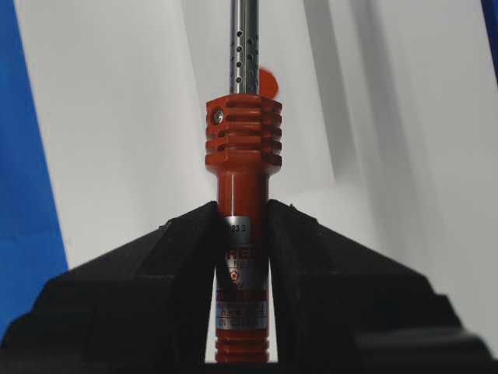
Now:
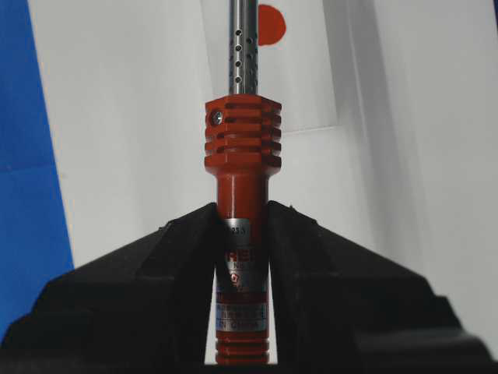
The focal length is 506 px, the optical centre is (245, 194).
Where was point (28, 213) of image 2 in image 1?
[36, 276]
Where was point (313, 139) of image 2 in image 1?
[315, 196]
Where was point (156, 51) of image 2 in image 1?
[155, 114]
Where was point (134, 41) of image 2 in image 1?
[133, 106]
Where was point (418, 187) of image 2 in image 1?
[424, 241]
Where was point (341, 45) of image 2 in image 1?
[338, 101]
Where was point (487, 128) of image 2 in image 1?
[493, 180]
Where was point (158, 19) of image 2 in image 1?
[156, 83]
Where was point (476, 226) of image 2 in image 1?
[487, 280]
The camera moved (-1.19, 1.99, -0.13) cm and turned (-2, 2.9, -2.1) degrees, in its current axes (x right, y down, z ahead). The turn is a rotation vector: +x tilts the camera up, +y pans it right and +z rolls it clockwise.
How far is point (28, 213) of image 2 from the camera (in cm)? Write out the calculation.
Same point in image 1: (36, 276)
Lens distortion: small
With the camera's turn undone = (36, 276) rotated by (2, -2.9, 2.1) degrees = (4, 251)
Disparity in y = 251 − 213 = 38 px
Pixels from centre = 251 − 194 = 57 px
Depth = (focal length × move down − pixels from centre × move ahead) ÷ disparity = (506 × 1.99 − 57 × (-0.13)) ÷ 38 = (1006.94 − (-7.41)) ÷ 38 = 1014.35 ÷ 38 = 26.7 cm
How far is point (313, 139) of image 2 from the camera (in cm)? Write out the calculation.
Same point in image 1: (315, 196)
Lens distortion: small
With the camera's turn undone = (315, 196) rotated by (2, -2.9, 2.1) degrees = (289, 180)
Disparity in y = 180 − 139 = 41 px
Pixels from centre = 180 − 194 = -14 px
Depth = (focal length × move down − pixels from centre × move ahead) ÷ disparity = (506 × 1.99 − (-14) × (-0.13)) ÷ 41 = (1006.94 − 1.82) ÷ 41 = 1005.12 ÷ 41 = 24.5 cm
